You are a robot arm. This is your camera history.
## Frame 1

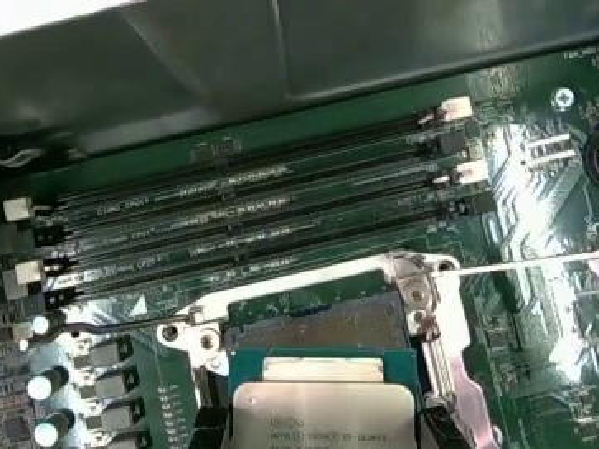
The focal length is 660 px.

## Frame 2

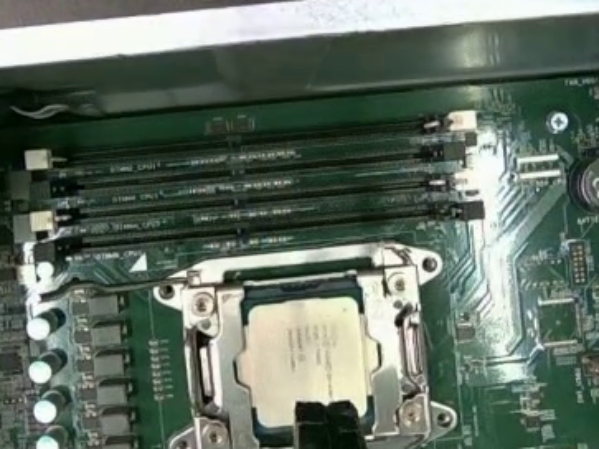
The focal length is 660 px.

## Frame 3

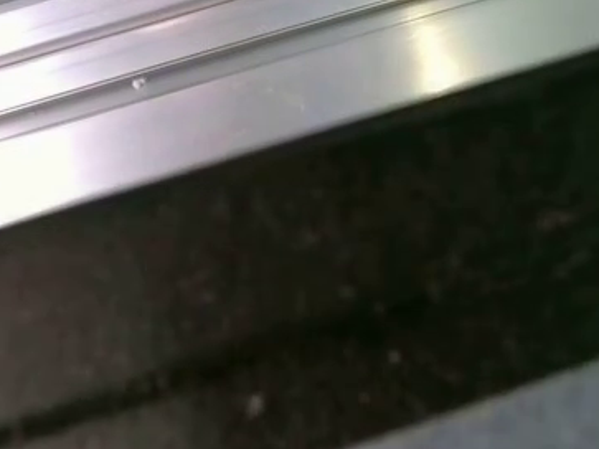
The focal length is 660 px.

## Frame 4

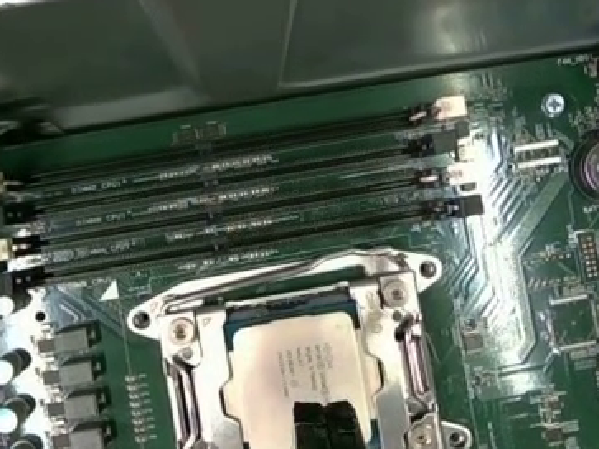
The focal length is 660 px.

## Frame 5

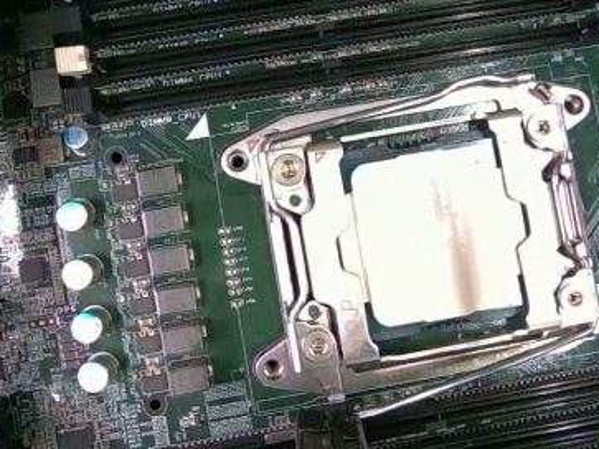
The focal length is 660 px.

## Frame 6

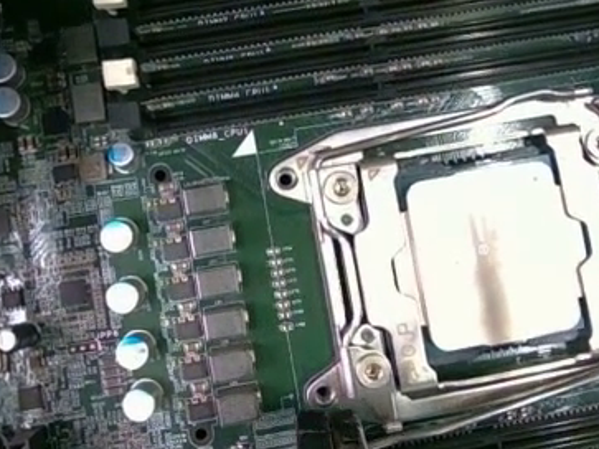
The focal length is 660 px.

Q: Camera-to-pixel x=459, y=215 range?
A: 165 mm
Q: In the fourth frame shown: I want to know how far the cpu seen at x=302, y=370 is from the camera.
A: 209 mm
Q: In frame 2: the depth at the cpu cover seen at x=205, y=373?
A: 233 mm
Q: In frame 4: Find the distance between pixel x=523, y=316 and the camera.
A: 222 mm
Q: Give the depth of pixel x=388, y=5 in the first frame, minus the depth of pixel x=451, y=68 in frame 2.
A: -70 mm
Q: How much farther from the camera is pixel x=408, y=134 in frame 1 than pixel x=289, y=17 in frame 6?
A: 50 mm
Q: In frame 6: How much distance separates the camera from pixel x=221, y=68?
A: 167 mm
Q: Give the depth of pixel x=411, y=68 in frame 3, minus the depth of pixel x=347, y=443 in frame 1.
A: 57 mm
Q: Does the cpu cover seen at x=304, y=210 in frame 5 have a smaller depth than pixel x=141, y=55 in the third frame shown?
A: Yes
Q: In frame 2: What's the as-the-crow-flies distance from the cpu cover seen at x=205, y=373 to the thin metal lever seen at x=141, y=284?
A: 38 mm
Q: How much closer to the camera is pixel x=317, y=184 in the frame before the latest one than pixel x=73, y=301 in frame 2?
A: 62 mm
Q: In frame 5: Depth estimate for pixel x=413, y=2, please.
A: 177 mm
